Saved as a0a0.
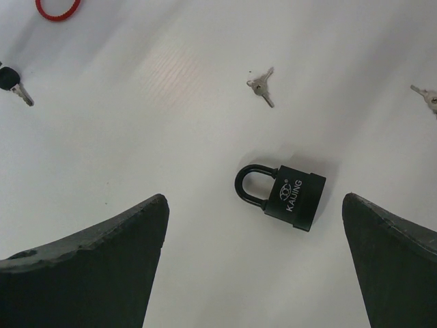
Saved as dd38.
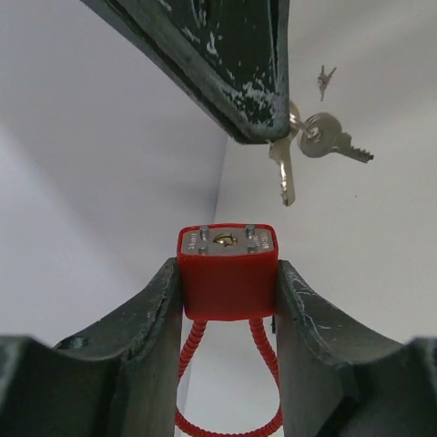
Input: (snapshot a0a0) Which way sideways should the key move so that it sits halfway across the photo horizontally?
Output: right
